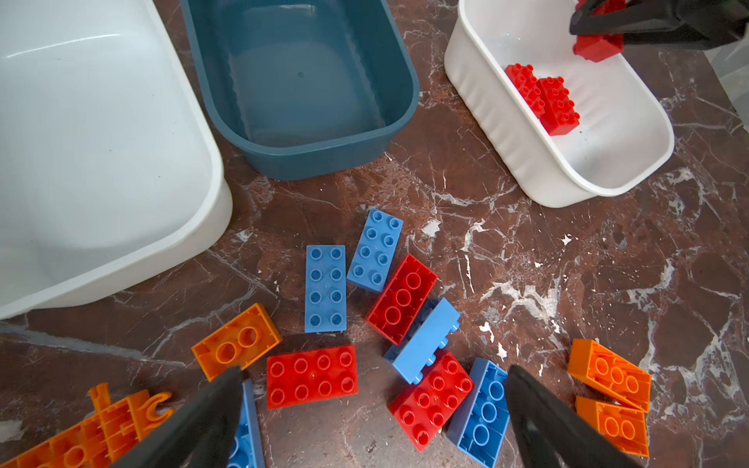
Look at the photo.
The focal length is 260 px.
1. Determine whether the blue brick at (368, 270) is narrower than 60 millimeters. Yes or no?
yes
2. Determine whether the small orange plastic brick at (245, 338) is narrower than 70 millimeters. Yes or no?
yes
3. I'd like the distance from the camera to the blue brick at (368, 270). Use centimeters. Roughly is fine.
About 22 centimeters.
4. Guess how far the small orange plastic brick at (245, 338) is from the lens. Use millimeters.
Maybe 189 millimeters.
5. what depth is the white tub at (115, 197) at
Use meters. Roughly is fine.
Roughly 0.21 meters.
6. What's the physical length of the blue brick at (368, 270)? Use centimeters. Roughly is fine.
Looks like 6 centimeters.
